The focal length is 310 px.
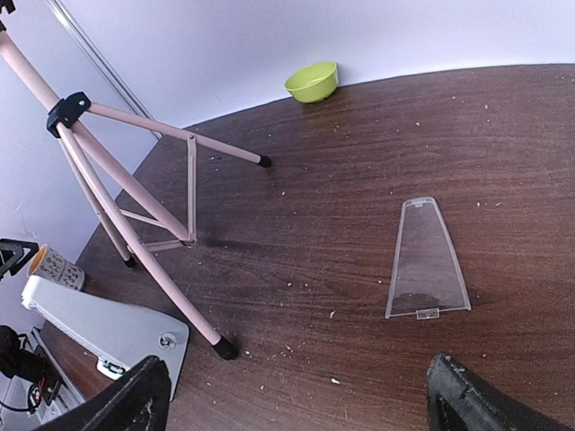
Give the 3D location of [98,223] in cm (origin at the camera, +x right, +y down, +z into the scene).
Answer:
(-56.7, 2.9, 77.0)

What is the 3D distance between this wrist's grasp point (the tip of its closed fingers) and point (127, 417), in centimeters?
5.6

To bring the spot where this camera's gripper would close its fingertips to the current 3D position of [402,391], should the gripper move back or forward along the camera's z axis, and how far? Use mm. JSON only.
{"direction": "forward", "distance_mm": 123}

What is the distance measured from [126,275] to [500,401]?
22.96 inches

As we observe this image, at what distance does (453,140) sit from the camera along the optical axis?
36.1 cm

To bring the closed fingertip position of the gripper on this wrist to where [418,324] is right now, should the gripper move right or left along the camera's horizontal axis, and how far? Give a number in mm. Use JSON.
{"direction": "right", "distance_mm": 112}

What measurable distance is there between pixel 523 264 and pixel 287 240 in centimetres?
27.3

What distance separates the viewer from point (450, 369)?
7.5cm

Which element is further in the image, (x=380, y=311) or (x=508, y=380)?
(x=380, y=311)

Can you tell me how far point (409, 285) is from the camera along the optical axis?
276 mm

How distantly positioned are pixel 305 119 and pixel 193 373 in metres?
0.457

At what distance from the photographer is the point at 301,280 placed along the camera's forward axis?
13.24 inches

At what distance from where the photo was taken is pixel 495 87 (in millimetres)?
385

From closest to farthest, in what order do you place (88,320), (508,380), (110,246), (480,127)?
(508,380) < (88,320) < (480,127) < (110,246)

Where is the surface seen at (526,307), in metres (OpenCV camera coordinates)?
(0.207, 0.083, 0.204)

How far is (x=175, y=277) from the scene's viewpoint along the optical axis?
43.5cm

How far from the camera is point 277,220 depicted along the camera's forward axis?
41.5 centimetres

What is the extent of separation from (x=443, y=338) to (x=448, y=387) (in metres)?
0.184

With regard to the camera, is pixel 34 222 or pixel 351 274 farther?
pixel 34 222

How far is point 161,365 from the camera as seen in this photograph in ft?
0.293

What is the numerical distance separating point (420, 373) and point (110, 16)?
0.991m

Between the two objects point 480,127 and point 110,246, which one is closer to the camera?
point 480,127

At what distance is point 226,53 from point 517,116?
605mm

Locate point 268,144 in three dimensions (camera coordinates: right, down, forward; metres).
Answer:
(-0.044, -0.128, 0.555)

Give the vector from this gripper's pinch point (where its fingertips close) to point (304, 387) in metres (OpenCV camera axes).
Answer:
(0.010, 0.110, 0.164)

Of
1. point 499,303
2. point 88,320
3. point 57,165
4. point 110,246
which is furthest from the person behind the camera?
point 57,165

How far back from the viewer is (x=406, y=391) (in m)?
0.215
